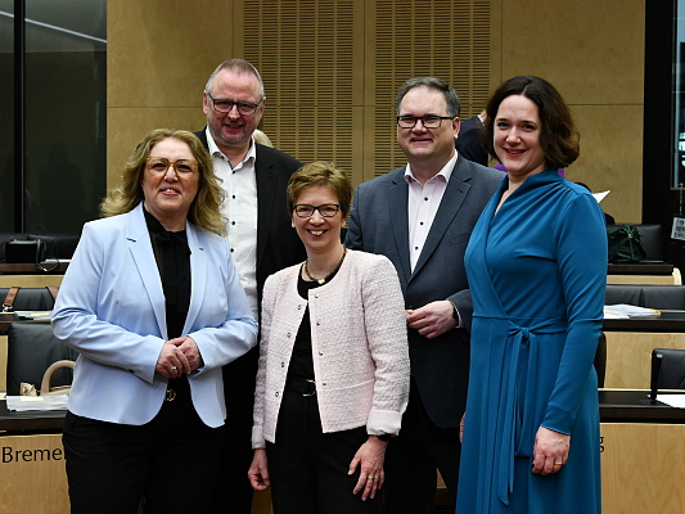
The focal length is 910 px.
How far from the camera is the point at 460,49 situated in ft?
32.7

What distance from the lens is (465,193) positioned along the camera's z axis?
2.88 metres

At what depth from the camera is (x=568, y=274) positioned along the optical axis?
2263mm

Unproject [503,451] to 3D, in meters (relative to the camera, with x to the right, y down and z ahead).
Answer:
(0.41, 0.50, 2.34)

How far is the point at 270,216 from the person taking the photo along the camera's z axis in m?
3.13

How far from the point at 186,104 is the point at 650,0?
516 centimetres

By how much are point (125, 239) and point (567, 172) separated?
25.3 ft

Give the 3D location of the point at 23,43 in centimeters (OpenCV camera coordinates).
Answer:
(-389, -261, 1114)

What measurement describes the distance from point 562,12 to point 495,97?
25.7 feet

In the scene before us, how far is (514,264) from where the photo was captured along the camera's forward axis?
2351 millimetres

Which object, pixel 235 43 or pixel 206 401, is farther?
pixel 235 43

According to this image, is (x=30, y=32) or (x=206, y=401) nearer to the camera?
(x=206, y=401)

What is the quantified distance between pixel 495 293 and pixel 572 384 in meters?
0.32

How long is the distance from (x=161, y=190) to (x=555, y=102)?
113cm

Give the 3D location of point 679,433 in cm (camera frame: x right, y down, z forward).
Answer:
(120, 63, 325)

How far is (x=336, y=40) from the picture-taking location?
10.1 m

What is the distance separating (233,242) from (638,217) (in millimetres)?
7504

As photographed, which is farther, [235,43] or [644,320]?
[235,43]

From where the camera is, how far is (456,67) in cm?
998

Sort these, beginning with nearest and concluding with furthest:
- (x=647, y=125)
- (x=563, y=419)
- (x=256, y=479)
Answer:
(x=563, y=419)
(x=256, y=479)
(x=647, y=125)

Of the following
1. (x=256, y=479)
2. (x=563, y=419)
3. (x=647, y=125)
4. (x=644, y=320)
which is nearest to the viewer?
(x=563, y=419)

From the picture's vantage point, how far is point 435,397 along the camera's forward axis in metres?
2.75

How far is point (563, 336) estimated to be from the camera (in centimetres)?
232
